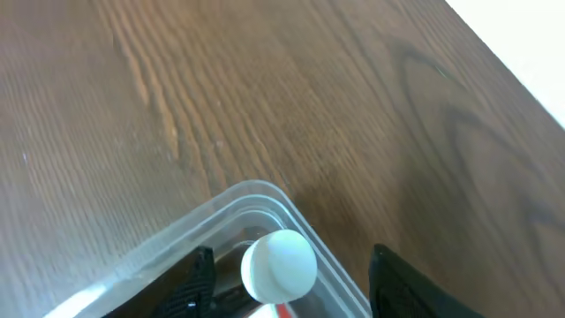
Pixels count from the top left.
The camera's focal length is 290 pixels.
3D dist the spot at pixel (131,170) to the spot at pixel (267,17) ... 20 centimeters
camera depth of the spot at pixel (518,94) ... 30 centimeters
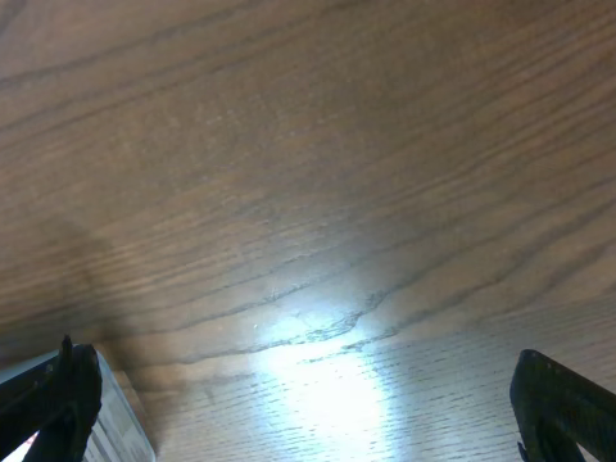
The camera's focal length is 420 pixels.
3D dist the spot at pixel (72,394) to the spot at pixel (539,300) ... 24 centimeters
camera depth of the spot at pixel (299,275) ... 26 centimeters
